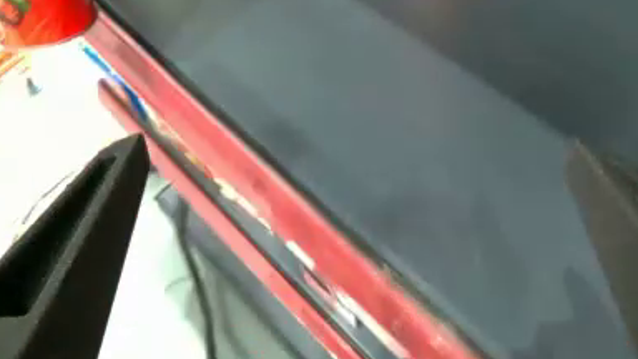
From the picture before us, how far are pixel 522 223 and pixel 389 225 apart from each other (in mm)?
80

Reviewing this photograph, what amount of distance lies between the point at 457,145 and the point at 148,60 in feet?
0.77

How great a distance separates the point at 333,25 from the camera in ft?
1.33

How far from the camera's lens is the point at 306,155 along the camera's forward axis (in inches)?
14.17

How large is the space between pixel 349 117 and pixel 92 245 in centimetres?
28.7

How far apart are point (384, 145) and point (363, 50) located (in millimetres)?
80

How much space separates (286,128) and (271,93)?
1.23 inches

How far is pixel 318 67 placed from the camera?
0.39 meters

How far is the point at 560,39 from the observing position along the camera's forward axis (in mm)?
385

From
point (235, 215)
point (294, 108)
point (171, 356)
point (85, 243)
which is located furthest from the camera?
point (171, 356)

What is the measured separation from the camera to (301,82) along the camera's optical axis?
385mm

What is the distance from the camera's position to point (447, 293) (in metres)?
0.32

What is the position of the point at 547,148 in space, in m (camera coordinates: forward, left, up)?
(0.350, -0.146, 0.020)

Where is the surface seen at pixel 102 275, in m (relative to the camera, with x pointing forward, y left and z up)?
(0.098, 0.039, -0.017)

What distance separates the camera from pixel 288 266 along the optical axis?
0.75 metres

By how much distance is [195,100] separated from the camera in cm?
38.9

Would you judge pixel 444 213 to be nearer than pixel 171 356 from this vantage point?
Yes

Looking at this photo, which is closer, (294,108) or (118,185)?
(118,185)

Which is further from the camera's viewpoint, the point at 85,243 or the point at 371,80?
the point at 371,80

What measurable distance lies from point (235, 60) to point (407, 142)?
141mm

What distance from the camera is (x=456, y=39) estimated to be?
1.288 ft

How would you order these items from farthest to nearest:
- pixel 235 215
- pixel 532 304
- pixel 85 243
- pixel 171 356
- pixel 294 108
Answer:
pixel 171 356
pixel 235 215
pixel 294 108
pixel 532 304
pixel 85 243

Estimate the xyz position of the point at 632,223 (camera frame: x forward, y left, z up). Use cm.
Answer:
(9.7, -5.6, -0.8)
